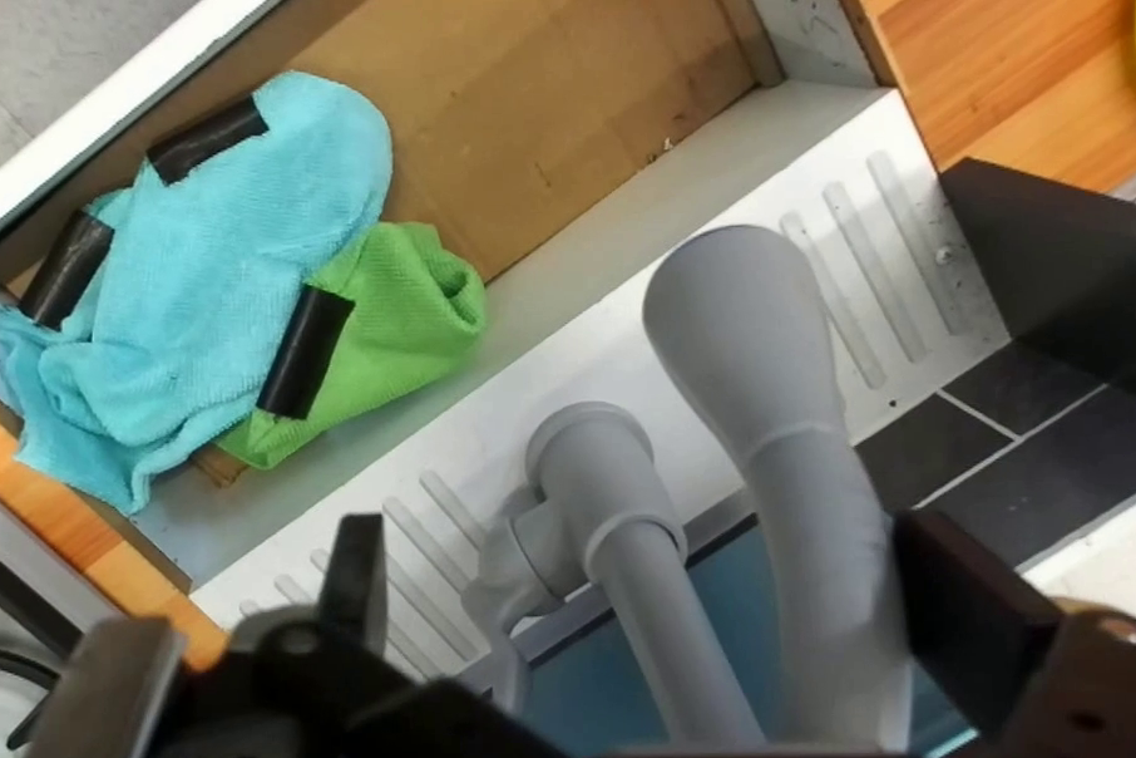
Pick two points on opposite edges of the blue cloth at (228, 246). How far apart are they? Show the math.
Real size ~ 19.3 cm
Endpoints: (25, 463), (366, 100)
Size in the image = sqrt((366 - 25)**2 + (463 - 100)**2) = 498 px
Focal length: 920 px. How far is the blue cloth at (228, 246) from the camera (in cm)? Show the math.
Distance = focal length * real size / size in the image = 920 * 19.3 / 498 = 35.7 cm
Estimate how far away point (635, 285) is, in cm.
34.2
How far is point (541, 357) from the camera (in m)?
0.347
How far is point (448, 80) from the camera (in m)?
0.395
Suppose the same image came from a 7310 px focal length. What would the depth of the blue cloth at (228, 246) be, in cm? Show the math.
Distance = focal length * real size / size in the image = 7310 * 19.3 / 498 = 283.3 cm
